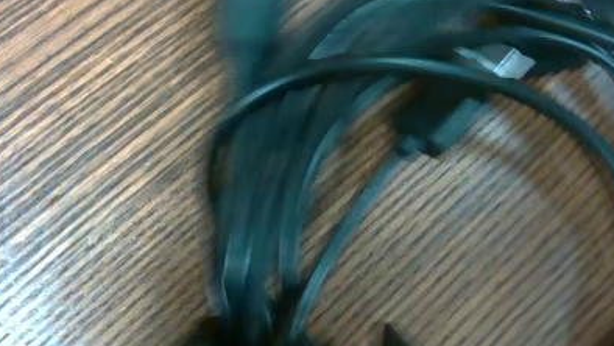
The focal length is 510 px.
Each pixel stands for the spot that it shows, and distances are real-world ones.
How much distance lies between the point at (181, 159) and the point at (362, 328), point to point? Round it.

The distance is about 2 inches.

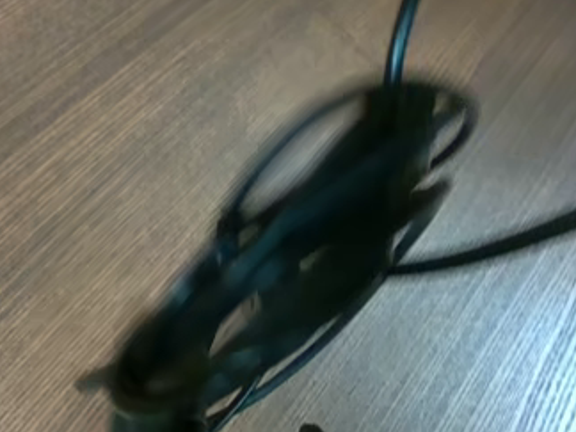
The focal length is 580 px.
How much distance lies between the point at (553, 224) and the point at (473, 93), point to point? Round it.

The distance is about 4 inches.

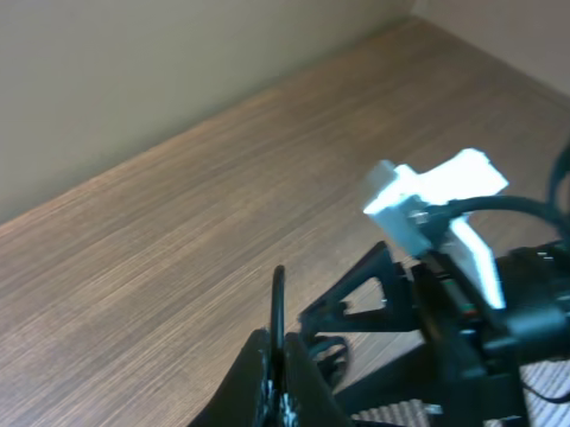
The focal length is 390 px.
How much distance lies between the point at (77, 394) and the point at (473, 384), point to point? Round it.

The distance is about 14 inches.

